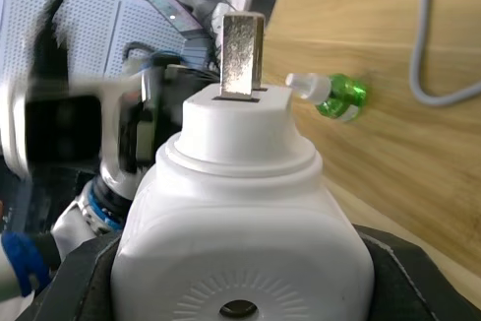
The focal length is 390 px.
Would nudging the camera leftward bring the white cap at (313, 86) closer to the middle of the view?
Answer: no
To centre the white cap at (313, 86) in the photo, should the camera be panned left or right?
Answer: right
